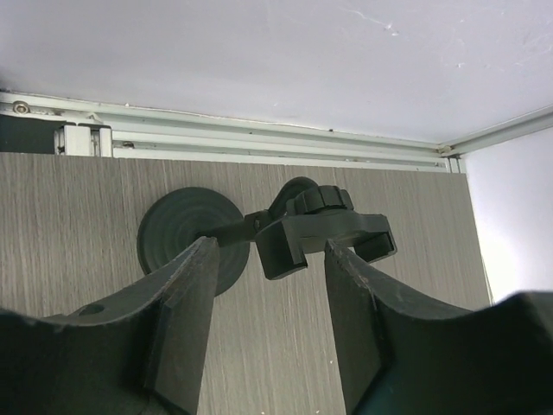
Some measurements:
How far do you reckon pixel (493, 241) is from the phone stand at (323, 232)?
0.635 m

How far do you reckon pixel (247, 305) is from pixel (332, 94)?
0.266 m

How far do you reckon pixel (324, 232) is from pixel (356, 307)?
0.057 m

